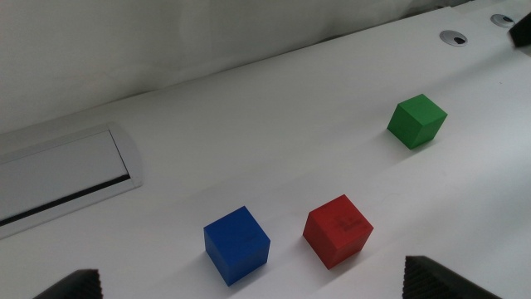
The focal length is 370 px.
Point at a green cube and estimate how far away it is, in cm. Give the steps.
Position in the image: (417, 120)
Edges: (397, 105), (434, 136)
Size in the image = sqrt((434 - 397)^2 + (136 - 105)^2) = 48 px
Physical size: about 6.8 cm
Depth = focal length * physical size / size in the image = 370 * 6.8 / 48 = 52.4 cm
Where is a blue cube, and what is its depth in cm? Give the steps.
Position in the image: (236, 240)
Edges: (221, 218), (253, 270)
Size in the image = sqrt((253 - 221)^2 + (270 - 218)^2) = 61 px
Physical size: about 6.4 cm
Depth = focal length * physical size / size in the image = 370 * 6.4 / 61 = 38.8 cm
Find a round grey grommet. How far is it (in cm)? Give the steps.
Position in the image: (452, 37)
Edges: (441, 34), (467, 43)
Size in the image = sqrt((467 - 441)^2 + (43 - 34)^2) = 28 px
Physical size: about 5.0 cm
Depth = focal length * physical size / size in the image = 370 * 5.0 / 28 = 66.1 cm
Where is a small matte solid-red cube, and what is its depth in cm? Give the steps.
Position in the image: (338, 228)
Edges: (313, 247), (360, 212)
Size in the image = sqrt((360 - 313)^2 + (247 - 212)^2) = 59 px
Physical size: about 6.5 cm
Depth = focal length * physical size / size in the image = 370 * 6.5 / 59 = 40.8 cm
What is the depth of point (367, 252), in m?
0.412
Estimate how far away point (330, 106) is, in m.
0.548
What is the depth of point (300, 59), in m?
0.612
